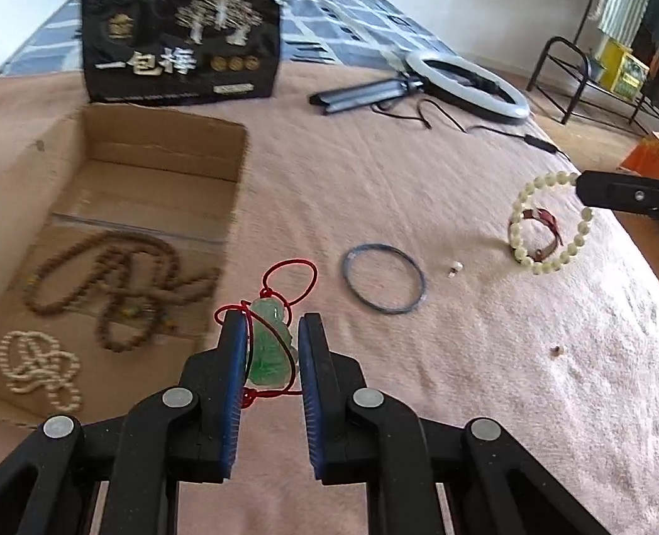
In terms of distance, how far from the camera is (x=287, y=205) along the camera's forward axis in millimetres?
338

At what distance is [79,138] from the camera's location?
281mm

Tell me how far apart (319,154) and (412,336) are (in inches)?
8.49

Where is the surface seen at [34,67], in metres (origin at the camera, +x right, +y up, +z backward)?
(-0.465, 0.315, -0.427)

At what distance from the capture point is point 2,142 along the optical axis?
29.6cm

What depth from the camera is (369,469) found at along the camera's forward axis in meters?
0.072

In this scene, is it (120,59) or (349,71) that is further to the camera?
(349,71)

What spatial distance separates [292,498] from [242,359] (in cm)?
14.7

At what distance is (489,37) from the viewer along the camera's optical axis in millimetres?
1686

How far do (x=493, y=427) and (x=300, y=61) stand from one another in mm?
633

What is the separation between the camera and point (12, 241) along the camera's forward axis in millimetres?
214

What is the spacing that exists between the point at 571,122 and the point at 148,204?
2.097 meters

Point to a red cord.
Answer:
(292,276)

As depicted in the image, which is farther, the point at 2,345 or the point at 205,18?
the point at 205,18

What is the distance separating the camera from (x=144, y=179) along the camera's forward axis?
0.310m

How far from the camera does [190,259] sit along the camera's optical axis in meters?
0.271

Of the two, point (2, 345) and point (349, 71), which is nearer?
point (2, 345)

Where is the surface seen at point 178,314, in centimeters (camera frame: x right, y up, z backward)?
(-9.8, -3.3, -24.1)

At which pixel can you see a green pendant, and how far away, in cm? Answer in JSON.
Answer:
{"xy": [270, 351], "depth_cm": 12.6}
